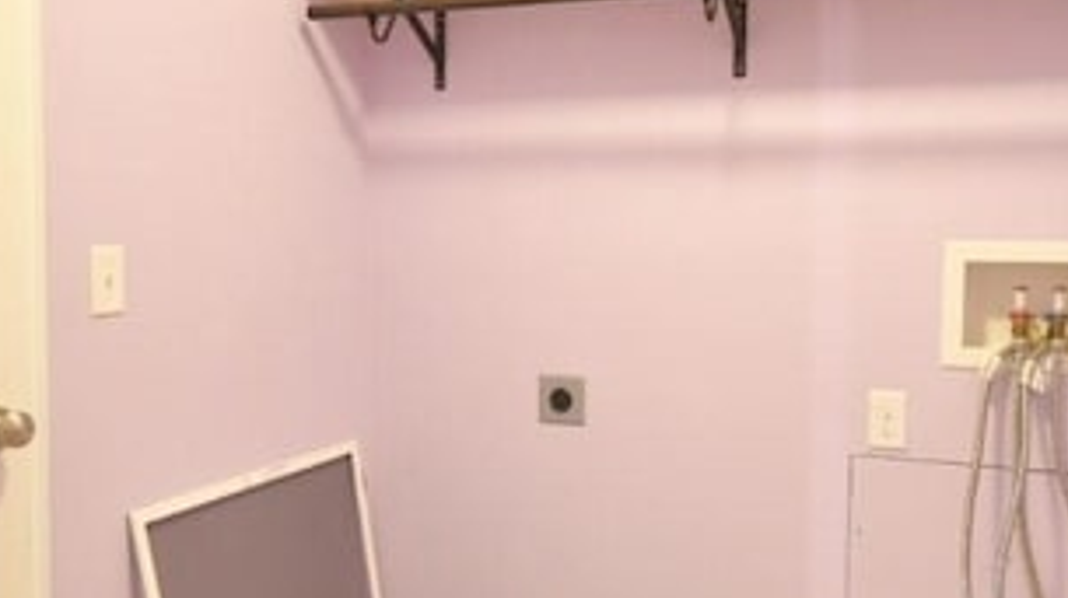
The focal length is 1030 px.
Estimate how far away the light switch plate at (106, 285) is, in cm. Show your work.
Edge pixels: (108, 243), (108, 317)
Physical size ≈ 13.2 cm
Apparent size = 317 - 243 = 74 px
Depth = focal length * physical size / apparent size = 1030 * 13.2 / 74 = 183.7 cm
